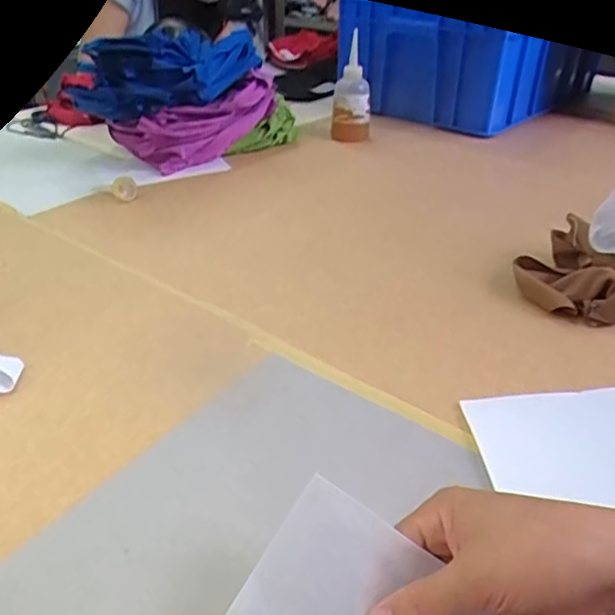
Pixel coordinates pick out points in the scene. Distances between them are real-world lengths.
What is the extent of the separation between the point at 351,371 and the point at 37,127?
0.796 m

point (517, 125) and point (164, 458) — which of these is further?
point (517, 125)

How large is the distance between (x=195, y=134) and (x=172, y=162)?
0.164ft

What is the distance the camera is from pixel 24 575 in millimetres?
320

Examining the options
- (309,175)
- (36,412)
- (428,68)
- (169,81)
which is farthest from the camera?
(428,68)

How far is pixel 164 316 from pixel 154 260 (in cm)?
10.1

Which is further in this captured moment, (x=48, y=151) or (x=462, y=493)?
(x=48, y=151)

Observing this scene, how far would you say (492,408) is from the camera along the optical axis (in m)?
0.431

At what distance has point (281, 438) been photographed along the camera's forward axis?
40.5cm

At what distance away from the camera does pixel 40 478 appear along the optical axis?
1.241ft

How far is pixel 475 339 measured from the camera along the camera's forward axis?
1.612 feet

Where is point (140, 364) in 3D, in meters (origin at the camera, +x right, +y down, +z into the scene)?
(-0.138, 0.047, 0.472)

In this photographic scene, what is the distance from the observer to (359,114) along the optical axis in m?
0.899

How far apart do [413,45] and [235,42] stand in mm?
304

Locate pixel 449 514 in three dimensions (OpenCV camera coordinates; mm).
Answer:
(70, 102, 283)

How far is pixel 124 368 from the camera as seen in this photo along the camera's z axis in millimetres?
468

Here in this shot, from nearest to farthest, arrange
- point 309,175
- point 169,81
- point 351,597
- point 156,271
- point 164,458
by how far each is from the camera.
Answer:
point 351,597 → point 164,458 → point 156,271 → point 169,81 → point 309,175

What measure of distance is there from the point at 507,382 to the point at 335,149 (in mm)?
571

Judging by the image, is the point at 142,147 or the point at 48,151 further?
the point at 48,151

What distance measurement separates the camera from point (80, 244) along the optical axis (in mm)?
636

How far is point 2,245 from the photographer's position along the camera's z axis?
63.8cm

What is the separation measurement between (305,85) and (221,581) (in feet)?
3.215

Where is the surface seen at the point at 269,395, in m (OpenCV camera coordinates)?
(-0.029, 0.068, 0.439)
